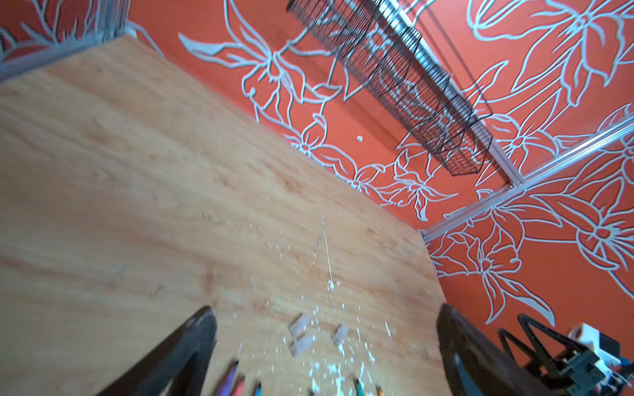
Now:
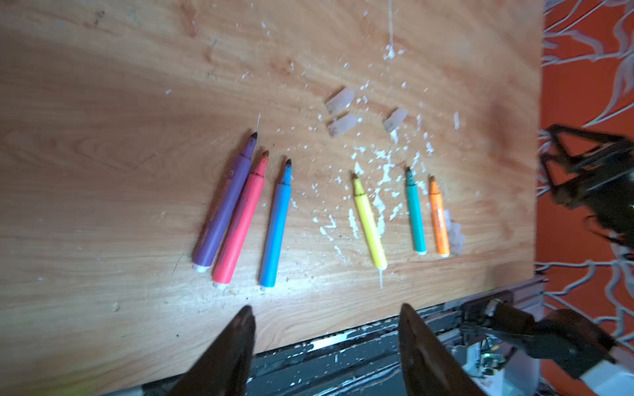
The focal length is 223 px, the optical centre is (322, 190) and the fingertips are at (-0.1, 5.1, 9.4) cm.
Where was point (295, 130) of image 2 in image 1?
[266, 354]
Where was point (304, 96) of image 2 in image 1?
[274, 324]
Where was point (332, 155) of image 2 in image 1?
[293, 374]
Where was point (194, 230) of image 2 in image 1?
out of view
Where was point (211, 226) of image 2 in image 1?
out of view
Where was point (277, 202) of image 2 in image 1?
out of view
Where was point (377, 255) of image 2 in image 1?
out of view
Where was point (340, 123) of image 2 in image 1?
[299, 344]
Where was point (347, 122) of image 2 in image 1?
[304, 342]
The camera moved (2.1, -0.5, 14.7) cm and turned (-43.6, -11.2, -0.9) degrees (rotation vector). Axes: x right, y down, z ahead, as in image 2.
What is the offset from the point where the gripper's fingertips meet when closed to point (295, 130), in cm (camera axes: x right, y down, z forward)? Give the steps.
Match in image 1: (266, 354)
Lens distortion: small, but non-square pixels can throw off triangulation
Estimated depth ~ 24.1 cm
Right of the camera ~ -2.9 cm
Down from the camera ~ -6.1 cm
Offset = (right, down, depth) - fingertips = (-2.9, -6.1, 24.1) - (-0.1, 5.1, 9.4) = (-2.8, -11.2, 14.7) cm
Is that point where the fingertips would close? no
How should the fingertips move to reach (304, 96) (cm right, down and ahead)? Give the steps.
Match in image 1: (274, 324)
Lens distortion: small, but non-square pixels can throw off triangulation
Estimated depth ~ 24.6 cm
Right of the camera ~ -2.0 cm
Down from the camera ~ -9.7 cm
Offset = (right, down, depth) - fingertips = (-2.0, -9.7, 24.6) - (-0.1, 5.1, 9.4) = (-1.9, -14.8, 15.2) cm
Is that point where the fingertips would close? no
